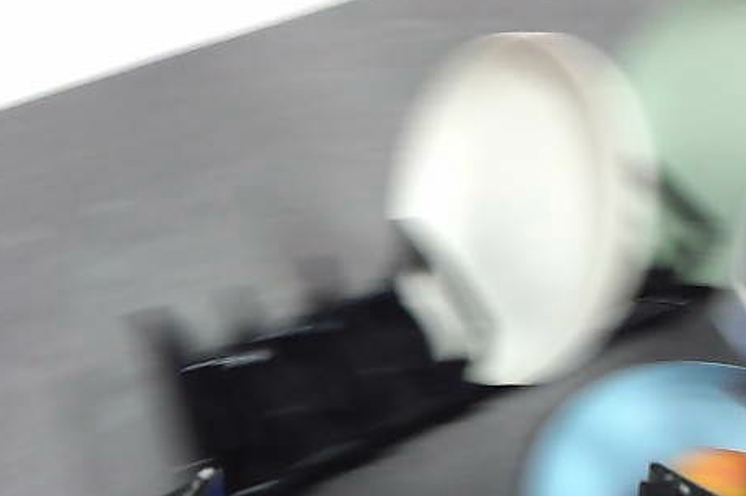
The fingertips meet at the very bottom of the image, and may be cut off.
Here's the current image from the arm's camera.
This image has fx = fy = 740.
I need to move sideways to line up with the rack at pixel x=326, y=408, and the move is 2.7 in to the left.
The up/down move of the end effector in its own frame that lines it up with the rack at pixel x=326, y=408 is 5.2 in down.
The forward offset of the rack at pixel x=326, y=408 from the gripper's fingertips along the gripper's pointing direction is 12.2 in.
